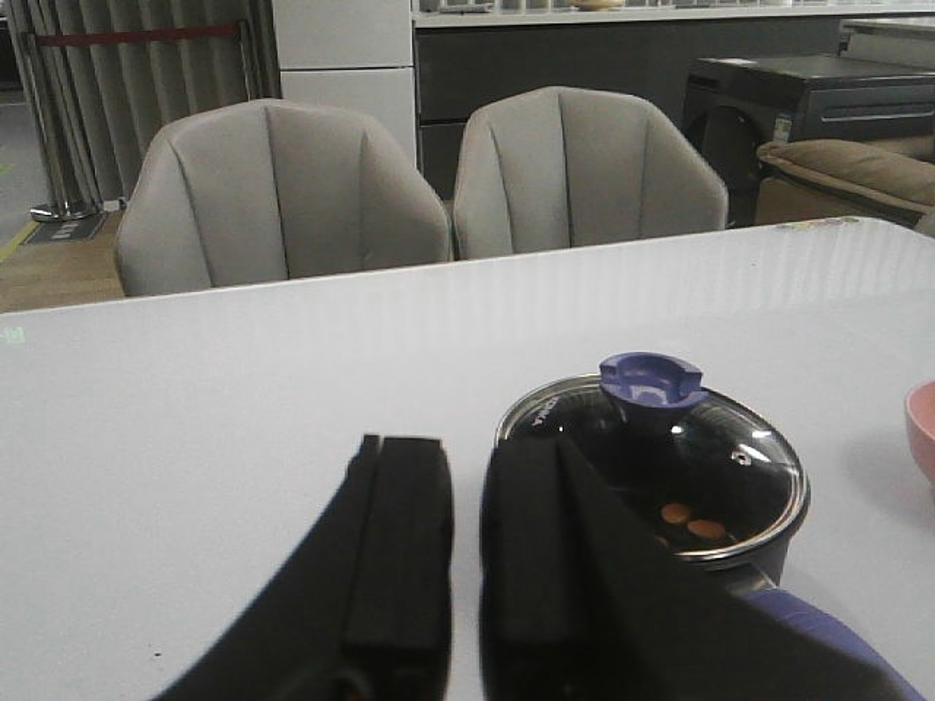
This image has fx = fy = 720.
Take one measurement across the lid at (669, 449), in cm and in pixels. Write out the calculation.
Physical span ≈ 16.7 cm
Endpoints: (561, 380), (788, 526)
Span in the image = √((788 - 561)² + (526 - 380)²) = 270 px
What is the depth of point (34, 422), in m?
0.619
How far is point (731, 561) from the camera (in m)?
0.344
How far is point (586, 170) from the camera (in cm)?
129.0
